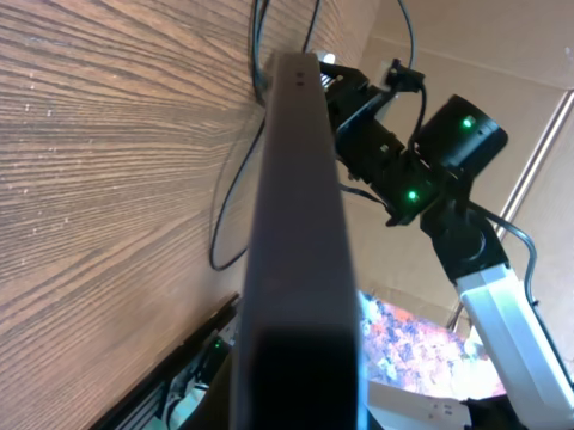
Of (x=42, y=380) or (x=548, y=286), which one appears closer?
(x=42, y=380)

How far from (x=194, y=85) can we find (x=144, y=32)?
0.075 meters

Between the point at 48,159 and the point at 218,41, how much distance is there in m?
0.177

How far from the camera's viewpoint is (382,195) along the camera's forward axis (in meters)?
0.410

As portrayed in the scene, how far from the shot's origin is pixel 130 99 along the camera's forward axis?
24.7cm

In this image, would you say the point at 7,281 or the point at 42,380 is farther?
the point at 42,380

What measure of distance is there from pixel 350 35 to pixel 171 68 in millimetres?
571

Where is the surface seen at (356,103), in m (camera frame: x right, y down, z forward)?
(0.069, -0.111, 0.389)

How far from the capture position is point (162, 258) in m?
0.368

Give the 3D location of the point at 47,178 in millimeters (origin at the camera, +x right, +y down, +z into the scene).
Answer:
(-132, -20, 207)

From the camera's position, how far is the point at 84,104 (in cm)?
21.2

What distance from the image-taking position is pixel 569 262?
874 mm

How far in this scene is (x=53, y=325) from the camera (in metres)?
0.257

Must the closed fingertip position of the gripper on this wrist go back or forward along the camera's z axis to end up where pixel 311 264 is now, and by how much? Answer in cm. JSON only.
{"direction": "back", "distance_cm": 3.7}

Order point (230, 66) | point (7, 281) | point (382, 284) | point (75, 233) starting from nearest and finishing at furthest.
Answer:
point (7, 281) → point (75, 233) → point (230, 66) → point (382, 284)

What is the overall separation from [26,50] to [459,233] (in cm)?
36.4

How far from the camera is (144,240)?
0.326m

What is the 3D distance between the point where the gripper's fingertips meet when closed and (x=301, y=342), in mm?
50

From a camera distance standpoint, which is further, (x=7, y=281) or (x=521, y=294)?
(x=521, y=294)

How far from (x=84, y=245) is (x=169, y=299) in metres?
0.178

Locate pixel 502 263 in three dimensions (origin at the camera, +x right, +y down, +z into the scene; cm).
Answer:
(20.9, 4.7, 38.6)

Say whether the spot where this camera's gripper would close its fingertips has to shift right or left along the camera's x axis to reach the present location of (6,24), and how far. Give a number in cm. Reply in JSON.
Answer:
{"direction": "left", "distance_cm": 11.3}

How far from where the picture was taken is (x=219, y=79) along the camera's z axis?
344mm

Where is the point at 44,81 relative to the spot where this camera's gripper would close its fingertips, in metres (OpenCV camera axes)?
(-0.113, -0.100, 0.089)

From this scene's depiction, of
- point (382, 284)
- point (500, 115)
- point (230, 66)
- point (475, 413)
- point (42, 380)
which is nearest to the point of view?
point (42, 380)

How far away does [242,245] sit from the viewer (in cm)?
59.4

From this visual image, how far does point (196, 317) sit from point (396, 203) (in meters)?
0.307
